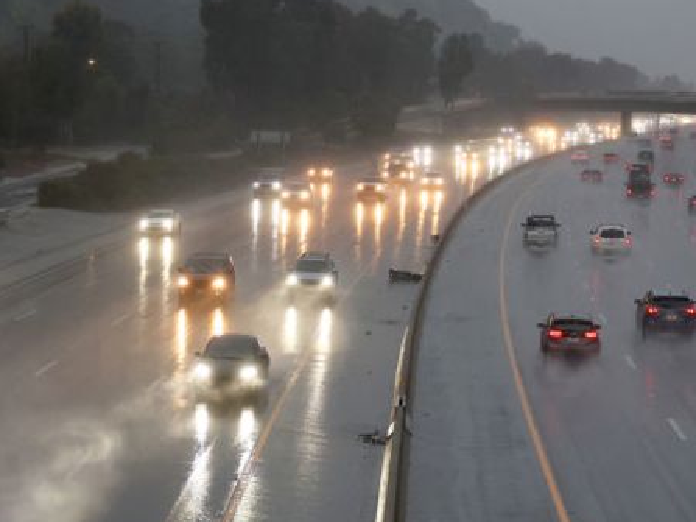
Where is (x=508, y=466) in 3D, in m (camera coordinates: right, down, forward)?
(3.04, 3.90, 30.22)

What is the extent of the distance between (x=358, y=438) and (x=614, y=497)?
6.62 metres

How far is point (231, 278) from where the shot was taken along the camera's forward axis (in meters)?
56.3

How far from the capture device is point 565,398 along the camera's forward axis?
3841 cm

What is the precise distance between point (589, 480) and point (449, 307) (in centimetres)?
2817

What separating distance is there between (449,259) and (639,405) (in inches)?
1420

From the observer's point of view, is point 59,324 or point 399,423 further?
point 59,324

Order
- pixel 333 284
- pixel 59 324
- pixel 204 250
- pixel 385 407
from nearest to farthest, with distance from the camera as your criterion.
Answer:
pixel 385 407 → pixel 59 324 → pixel 333 284 → pixel 204 250

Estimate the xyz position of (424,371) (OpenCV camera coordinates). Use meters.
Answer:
(2.03, 2.95, 42.26)

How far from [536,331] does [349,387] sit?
1319 centimetres

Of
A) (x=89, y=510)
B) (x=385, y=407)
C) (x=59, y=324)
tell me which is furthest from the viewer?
(x=59, y=324)

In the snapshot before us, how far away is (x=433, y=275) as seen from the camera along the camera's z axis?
64.3 meters

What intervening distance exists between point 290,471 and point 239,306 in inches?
1011

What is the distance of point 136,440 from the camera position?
31600 mm

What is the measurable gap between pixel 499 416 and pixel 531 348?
37.4 ft

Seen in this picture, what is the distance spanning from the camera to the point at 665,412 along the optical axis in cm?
3674

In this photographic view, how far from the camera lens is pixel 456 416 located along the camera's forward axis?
117 feet

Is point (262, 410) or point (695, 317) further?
point (695, 317)

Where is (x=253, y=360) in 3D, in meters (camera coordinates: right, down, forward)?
(-2.31, 2.41, 38.04)

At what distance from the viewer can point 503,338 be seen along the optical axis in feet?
161

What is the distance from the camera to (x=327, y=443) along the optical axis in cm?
3198

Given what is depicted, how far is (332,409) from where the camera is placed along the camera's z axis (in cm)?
3601

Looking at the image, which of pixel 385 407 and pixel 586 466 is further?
pixel 385 407
